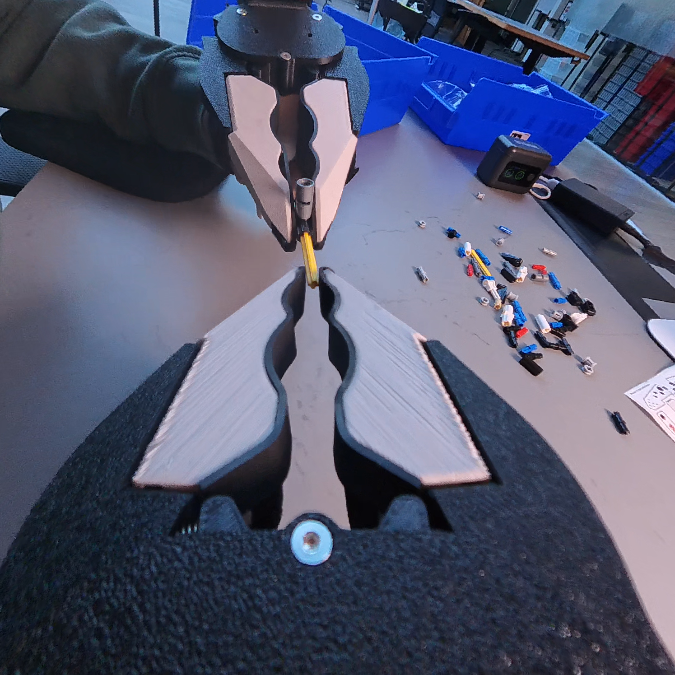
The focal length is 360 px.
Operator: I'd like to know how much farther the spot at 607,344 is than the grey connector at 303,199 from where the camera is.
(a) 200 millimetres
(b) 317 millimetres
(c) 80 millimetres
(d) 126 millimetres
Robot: (a) 200 millimetres
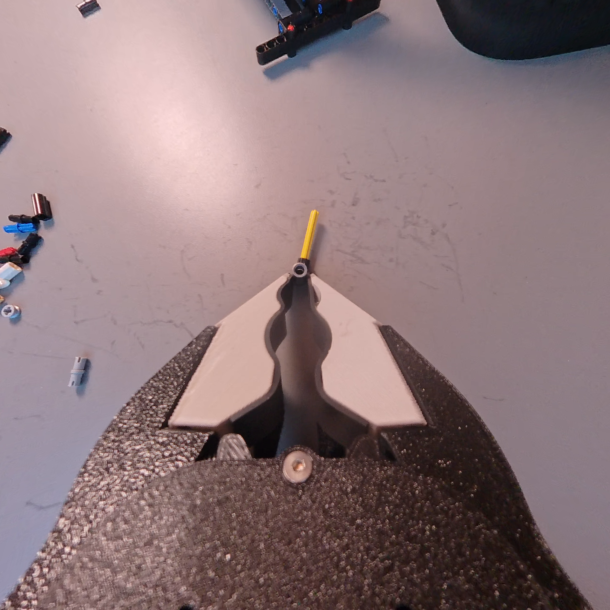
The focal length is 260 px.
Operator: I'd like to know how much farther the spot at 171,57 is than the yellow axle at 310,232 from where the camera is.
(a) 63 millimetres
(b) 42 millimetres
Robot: (b) 42 millimetres
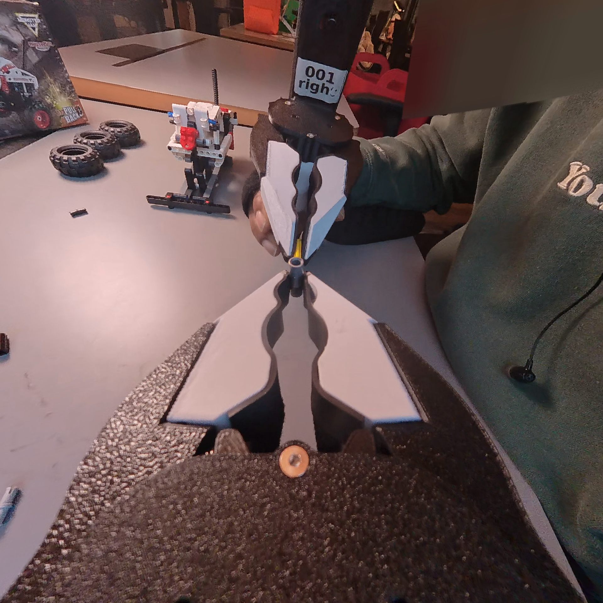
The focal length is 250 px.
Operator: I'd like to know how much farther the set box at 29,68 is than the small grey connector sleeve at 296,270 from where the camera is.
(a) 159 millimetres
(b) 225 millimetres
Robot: (b) 225 millimetres
